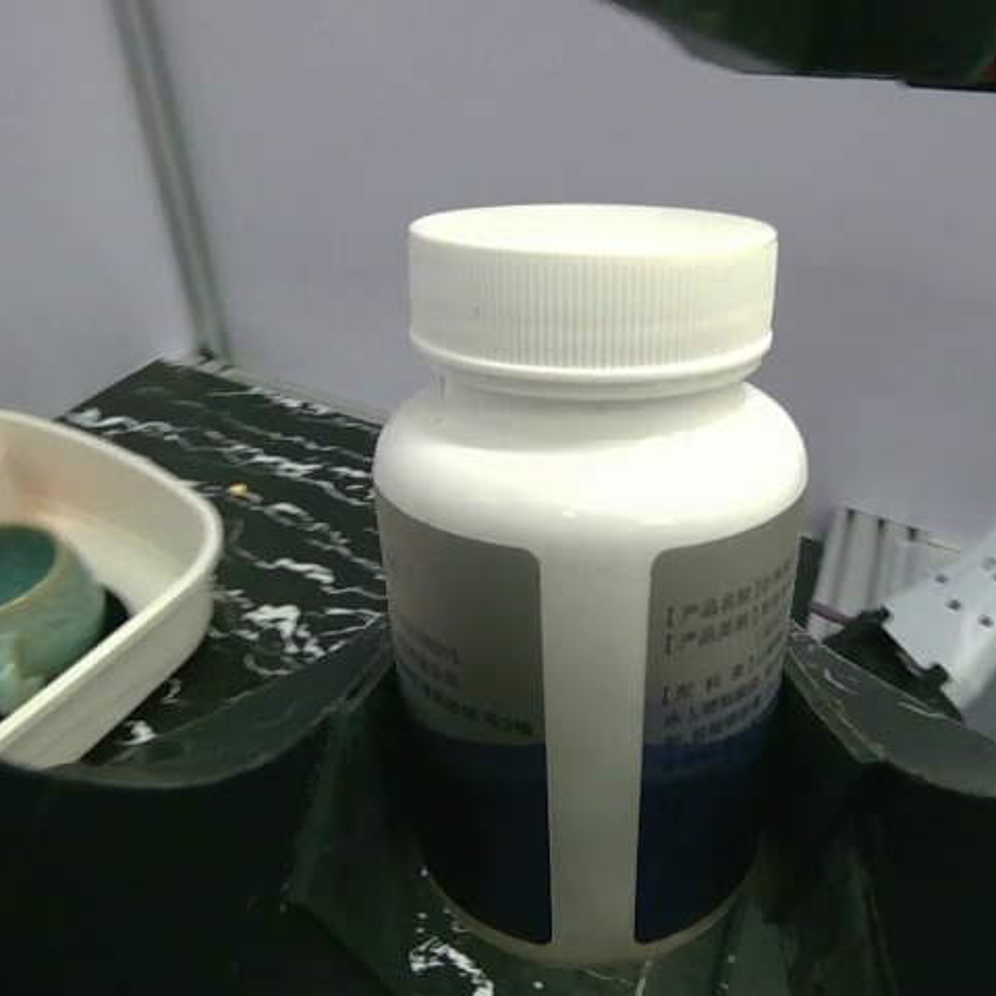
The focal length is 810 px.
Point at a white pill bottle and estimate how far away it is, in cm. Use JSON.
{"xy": [588, 492], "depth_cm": 7.6}
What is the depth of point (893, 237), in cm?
62.6
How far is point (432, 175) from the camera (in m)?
0.729
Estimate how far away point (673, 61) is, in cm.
60.6
